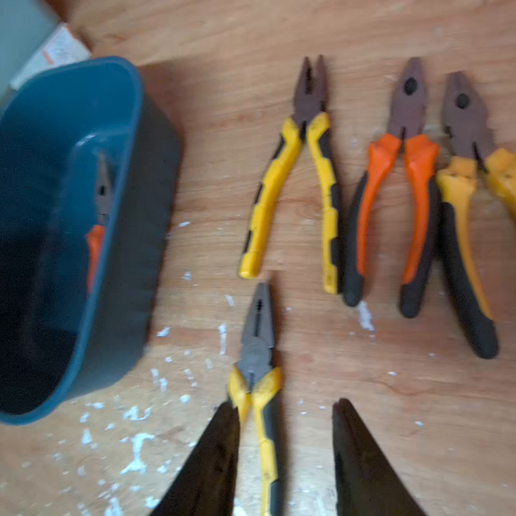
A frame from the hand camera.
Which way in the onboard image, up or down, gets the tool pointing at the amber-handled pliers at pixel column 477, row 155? up
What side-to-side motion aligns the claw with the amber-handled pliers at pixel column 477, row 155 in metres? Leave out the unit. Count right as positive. 0.116
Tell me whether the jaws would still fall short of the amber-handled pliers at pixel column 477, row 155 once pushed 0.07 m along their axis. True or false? True.
